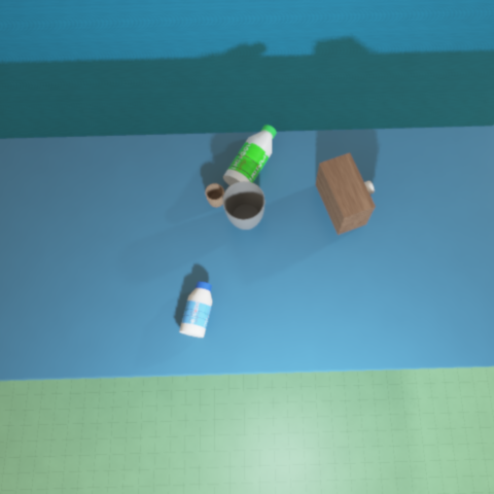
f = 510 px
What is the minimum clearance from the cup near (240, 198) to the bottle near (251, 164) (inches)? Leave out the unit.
0.5
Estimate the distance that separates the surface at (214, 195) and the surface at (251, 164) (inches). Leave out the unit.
4.1
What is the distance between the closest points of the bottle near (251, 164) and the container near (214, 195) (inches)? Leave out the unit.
0.8
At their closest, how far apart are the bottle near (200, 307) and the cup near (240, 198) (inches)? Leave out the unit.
5.0
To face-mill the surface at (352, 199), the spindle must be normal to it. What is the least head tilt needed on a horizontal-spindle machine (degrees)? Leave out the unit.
90
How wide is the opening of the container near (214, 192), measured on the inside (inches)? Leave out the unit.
1.3
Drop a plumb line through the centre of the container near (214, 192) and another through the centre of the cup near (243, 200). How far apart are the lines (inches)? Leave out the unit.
2.9
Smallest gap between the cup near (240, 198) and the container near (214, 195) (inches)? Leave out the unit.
0.7
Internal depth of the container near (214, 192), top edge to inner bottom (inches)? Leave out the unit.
1.5
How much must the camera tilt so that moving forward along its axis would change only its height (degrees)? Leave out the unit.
18
